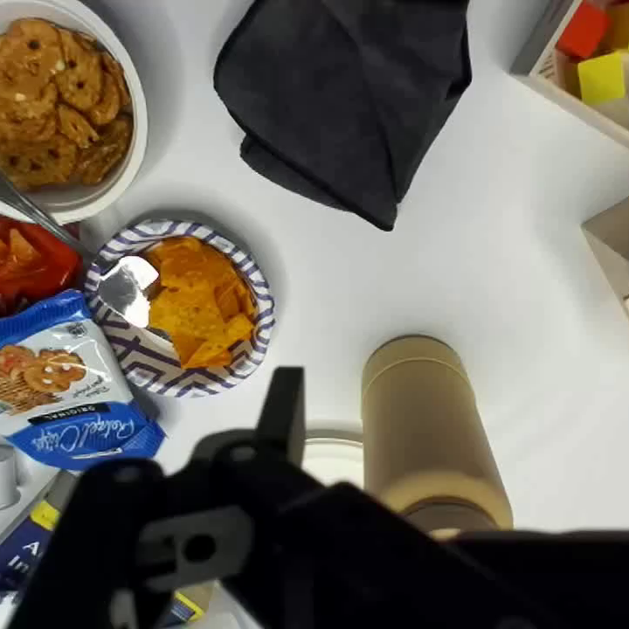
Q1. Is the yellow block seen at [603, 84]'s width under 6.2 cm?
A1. Yes.

